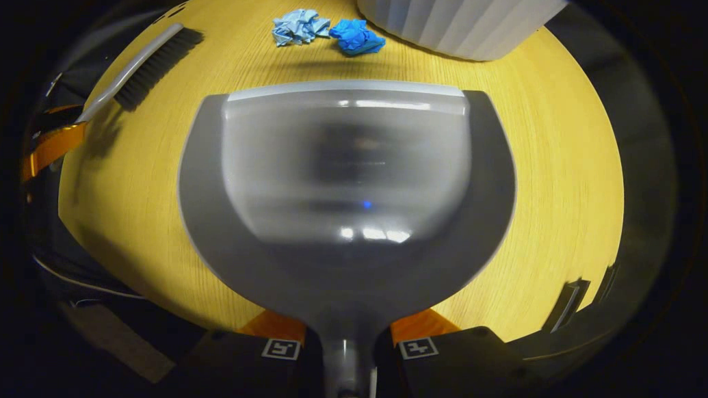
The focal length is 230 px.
Q1. What's the range from the camera to the surface at [327, 271] in cm? Round it. Format: JSON
A1. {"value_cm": 14}

Q2. Calculate the distance from the surface at [226, 135] to the surface at [312, 128]. Use cm. Round it. Format: JSON
A2. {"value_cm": 7}

Q3. Estimate the distance between the camera and the grey dustpan near [345, 193]. Use cm. Round it. Format: JSON
A3. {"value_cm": 15}

